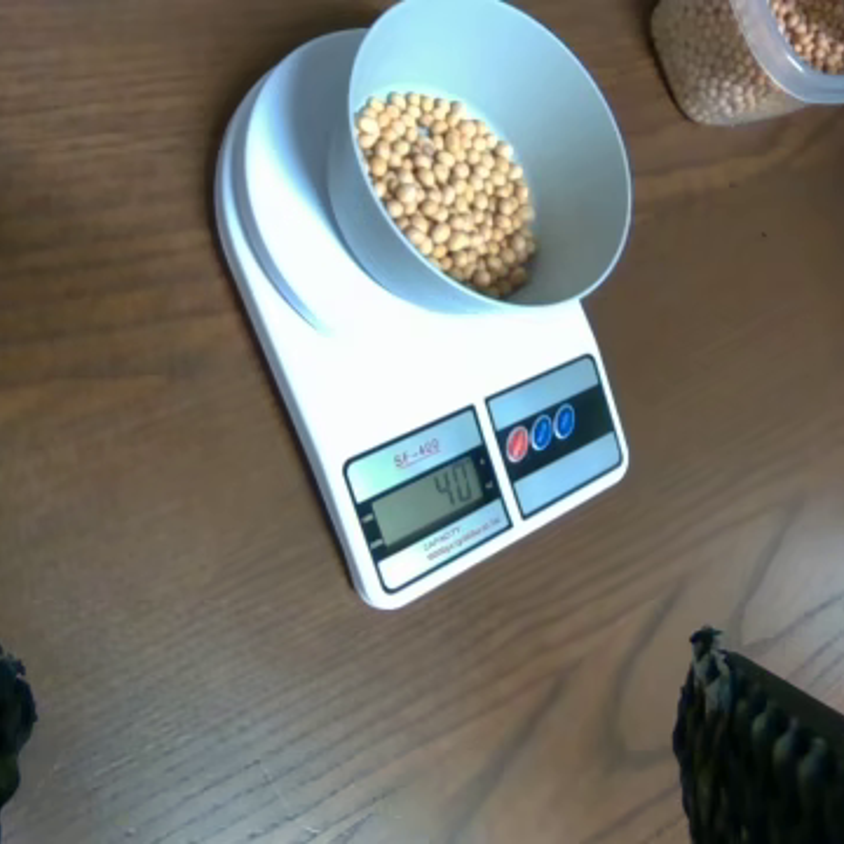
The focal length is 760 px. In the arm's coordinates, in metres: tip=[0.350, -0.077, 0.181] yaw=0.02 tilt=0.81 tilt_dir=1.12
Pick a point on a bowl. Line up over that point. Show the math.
Bowl: at (465, 50)
Going straight down, the gripper lands at: (114, 639)
Error right in the picture ≈ 0.103 m
Error up in the picture ≈ 0.225 m
Picture right, in the arm's axes = (cos(yaw), sin(yaw)) = (cos(0.02), sin(0.02)) = (1.000, 0.020)
Picture up, in the arm's axes = (-sin(yaw), cos(yaw)) = (-0.020, 1.000)
Move = error right × picture right + error up × picture up = 0.103 × (1.000, 0.020) + 0.225 × (-0.020, 1.000) = (0.098, 0.227) m
New position = tip + move = (0.350, -0.077) + (0.098, 0.227) = (0.448, 0.150) m
Length of the move = √(0.098² + 0.227²) = 0.247 m
Already lined up (within 0.02 m)? 0.247 ≥ 0.02, so no
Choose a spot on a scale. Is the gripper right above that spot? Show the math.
Scale: at (455, 420)
Going straight down, the gripper lands at: (114, 639)
Error right in the picture ≈ 0.126 m
Error up in the picture ≈ 0.089 m
Picture right, in the arm's axes = (cos(yaw), sin(yaw)) = (cos(0.02), sin(0.02)) = (1.000, 0.020)
Picture up, in the arm's axes = (-sin(yaw), cos(yaw)) = (-0.020, 1.000)
Move = error right × picture right + error up × picture up = 0.126 × (1.000, 0.020) + 0.089 × (-0.020, 1.000) = (0.124, 0.092) m
New position = tip + move = (0.350, -0.077) + (0.124, 0.092) = (0.474, 0.015) m
Length of the move = √(0.124² + 0.092²) = 0.154 m
Lined up (within 0.02 m)? 0.154 ≥ 0.02, so no
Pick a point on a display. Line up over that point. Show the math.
Display: at (444, 491)
Going straight down, the gripper lands at: (114, 639)
Error right in the picture ≈ 0.122 m
Error up in the picture ≈ 0.060 m
Picture right, in the arm's axes = (cos(yaw), sin(yaw)) = (cos(0.02), sin(0.02)) = (1.000, 0.020)
Picture up, in the arm's axes = (-sin(yaw), cos(yaw)) = (-0.020, 1.000)
Move = error right × picture right + error up × picture up = 0.122 × (1.000, 0.020) + 0.060 × (-0.020, 1.000) = (0.121, 0.062) m
New position = tip + move = (0.350, -0.077) + (0.121, 0.062) = (0.471, -0.015) m
Length of the move = √(0.121² + 0.062²) = 0.136 m
Already lined up (within 0.02 m)? 0.136 ≥ 0.02, so no
